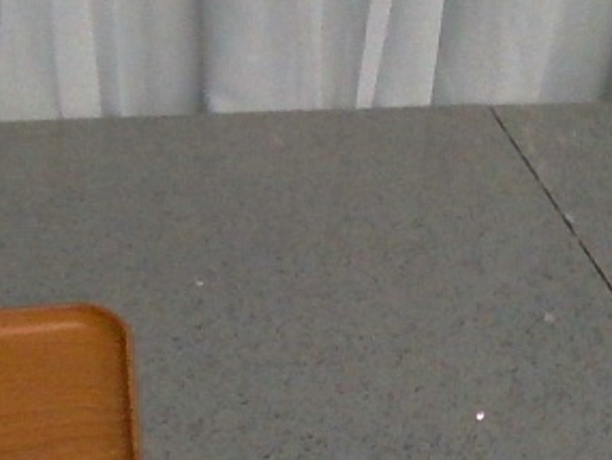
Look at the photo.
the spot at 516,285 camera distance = 0.521 m
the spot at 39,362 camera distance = 0.438 m
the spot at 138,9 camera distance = 0.639 m
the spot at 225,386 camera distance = 0.435 m
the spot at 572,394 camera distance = 0.451 m
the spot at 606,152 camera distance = 0.667 m
